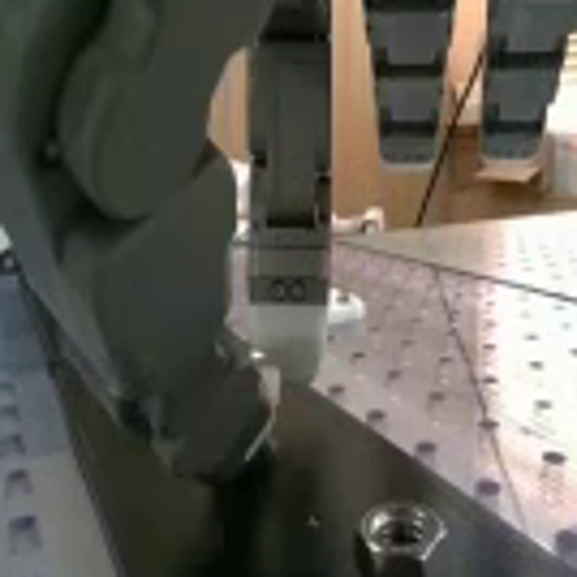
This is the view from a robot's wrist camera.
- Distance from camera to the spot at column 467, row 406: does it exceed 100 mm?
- yes
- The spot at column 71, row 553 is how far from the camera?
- about 131 mm
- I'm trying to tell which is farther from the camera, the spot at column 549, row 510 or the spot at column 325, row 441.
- the spot at column 325, row 441
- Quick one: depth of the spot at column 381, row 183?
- about 3265 mm
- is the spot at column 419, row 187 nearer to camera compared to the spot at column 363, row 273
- no
